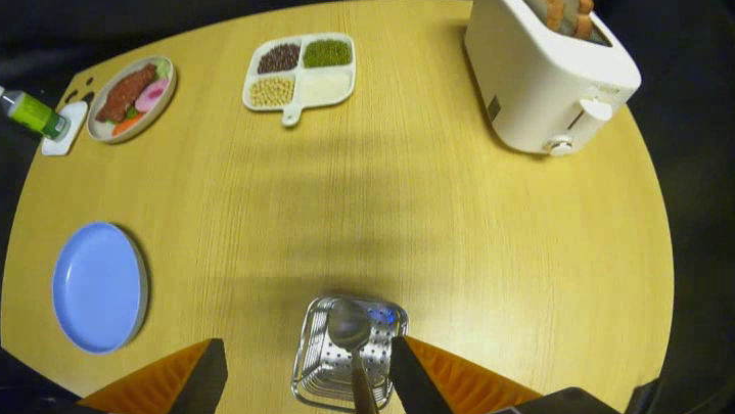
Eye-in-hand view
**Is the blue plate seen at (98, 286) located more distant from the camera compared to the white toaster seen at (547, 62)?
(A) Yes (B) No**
(A)

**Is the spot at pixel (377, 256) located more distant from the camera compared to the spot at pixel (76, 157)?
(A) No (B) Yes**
(A)

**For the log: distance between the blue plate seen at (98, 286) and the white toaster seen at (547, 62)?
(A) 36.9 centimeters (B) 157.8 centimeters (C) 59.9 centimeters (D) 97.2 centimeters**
(C)

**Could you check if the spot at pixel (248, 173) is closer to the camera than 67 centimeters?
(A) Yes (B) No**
(A)

